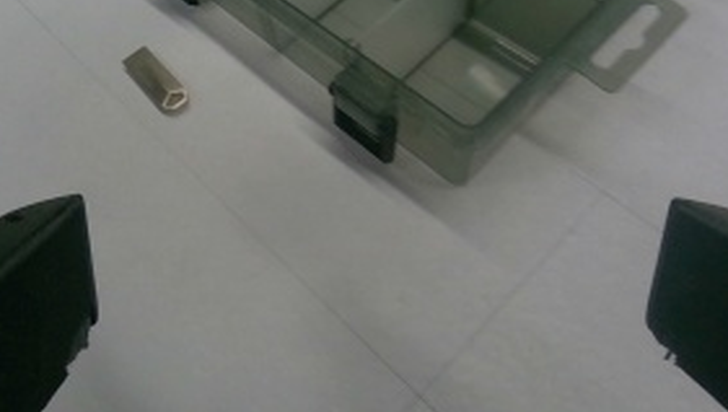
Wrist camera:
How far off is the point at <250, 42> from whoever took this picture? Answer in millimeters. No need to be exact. 234 mm
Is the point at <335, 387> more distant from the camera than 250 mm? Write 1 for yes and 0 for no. 0
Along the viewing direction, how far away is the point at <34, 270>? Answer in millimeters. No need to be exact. 70 mm
